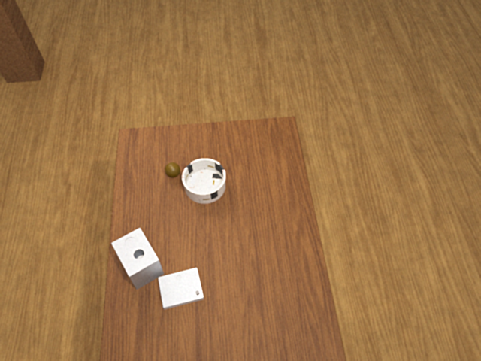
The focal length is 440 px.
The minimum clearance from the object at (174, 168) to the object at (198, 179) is 0.02m.
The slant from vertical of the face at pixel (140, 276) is 0°.
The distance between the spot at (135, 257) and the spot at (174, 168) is 0.26m.
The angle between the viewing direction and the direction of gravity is 34°.
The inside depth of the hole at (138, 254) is 0.03m.
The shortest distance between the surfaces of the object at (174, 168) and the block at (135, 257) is 0.18m.
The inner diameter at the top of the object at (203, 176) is 0.10m.
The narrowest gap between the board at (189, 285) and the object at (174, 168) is 0.26m.
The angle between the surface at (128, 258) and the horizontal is 1°.
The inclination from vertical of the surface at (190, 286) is 90°.
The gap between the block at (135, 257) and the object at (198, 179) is 0.15m.
